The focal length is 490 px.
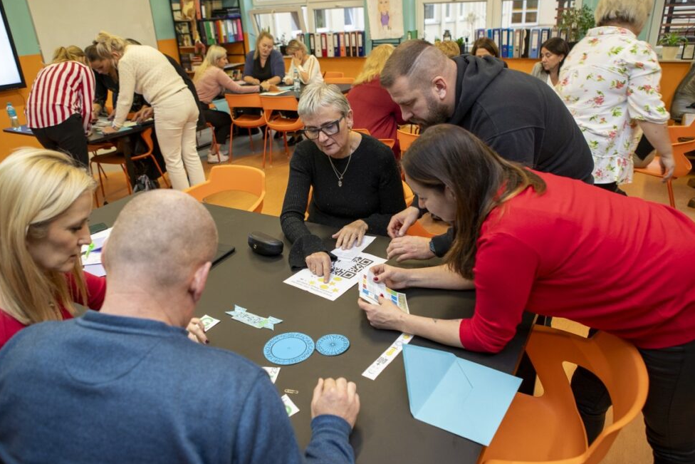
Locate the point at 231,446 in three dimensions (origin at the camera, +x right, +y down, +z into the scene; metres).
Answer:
(-0.17, 0.32, 0.72)

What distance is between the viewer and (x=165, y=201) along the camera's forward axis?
2.88 feet

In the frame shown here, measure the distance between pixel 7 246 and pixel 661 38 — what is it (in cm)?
645

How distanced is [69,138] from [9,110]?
164 centimetres

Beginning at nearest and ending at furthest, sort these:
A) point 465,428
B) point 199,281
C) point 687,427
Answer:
point 199,281
point 465,428
point 687,427

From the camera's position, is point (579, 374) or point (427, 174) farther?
point (579, 374)

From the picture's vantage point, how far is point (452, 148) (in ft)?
3.93

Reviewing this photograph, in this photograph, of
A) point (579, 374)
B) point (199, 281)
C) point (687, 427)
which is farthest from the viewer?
point (579, 374)

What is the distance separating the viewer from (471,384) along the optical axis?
1.16 meters

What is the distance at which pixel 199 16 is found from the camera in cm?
753

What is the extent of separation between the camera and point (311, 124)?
2013 millimetres

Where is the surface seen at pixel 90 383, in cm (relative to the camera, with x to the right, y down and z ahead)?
(-38, 22, 71)

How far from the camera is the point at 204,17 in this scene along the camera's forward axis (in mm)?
7619

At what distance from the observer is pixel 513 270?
1.13 meters

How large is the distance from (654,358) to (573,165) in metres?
0.81

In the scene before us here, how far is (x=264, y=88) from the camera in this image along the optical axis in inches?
246

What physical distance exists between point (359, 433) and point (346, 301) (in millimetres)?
520

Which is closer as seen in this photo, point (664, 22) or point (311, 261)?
point (311, 261)

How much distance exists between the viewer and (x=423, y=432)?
104 cm

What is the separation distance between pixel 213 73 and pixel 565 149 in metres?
5.10

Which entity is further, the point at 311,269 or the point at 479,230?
the point at 311,269

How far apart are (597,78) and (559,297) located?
59.6 inches

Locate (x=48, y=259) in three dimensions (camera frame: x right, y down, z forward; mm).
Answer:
(-772, 72, 1251)
